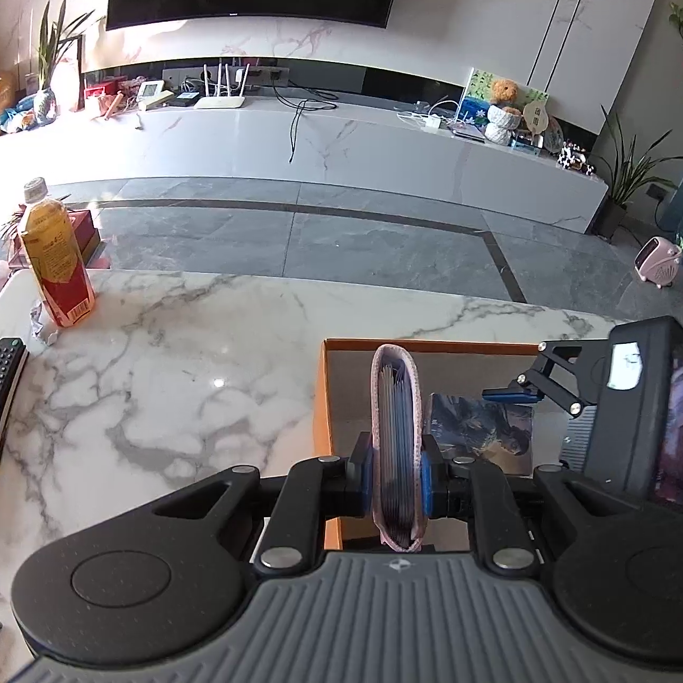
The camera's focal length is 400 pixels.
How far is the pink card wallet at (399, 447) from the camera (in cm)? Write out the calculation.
Physical span ≈ 1.6 cm
Endpoints: (373, 449), (421, 446)
Apparent span = √((421 − 373)² + (449 − 446)²) = 48 px
Depth = focal length × physical span ÷ apparent span = 400 × 1.6 ÷ 48 = 13.3 cm
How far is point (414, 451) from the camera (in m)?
0.124
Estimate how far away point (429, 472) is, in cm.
10.9
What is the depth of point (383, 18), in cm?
111.8
